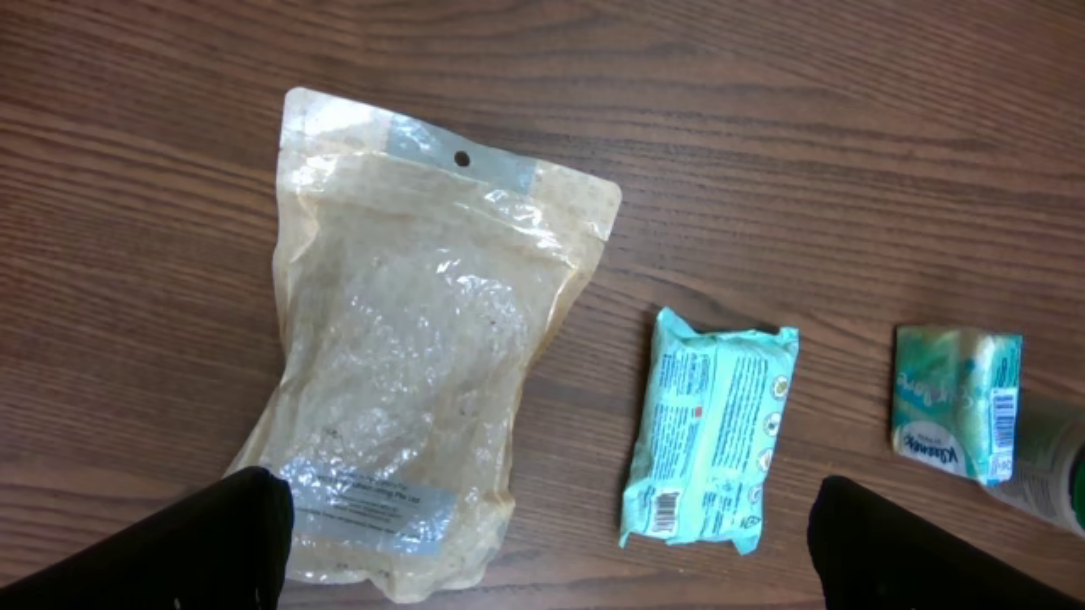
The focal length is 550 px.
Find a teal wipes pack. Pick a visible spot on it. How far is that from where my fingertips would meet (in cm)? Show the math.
Where the fingertips would meet: pixel (538, 501), depth: about 9.5 cm
Teal wipes pack: pixel (721, 371), depth: about 27.5 cm
Ahead = object depth - fingertip depth = 27.5 - 9.5 = 18.0 cm
Right of the fingertips: about 9.0 cm
Down from the fingertips: about -0.1 cm
Straight-line distance = sqrt(ahead^2 + right^2 + down^2) = sqrt(18.0^2 + 9.0^2 + (-0.1)^2) = 20.1 cm
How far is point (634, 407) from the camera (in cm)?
30.0
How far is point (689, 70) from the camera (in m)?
0.289
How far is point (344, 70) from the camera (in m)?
0.268
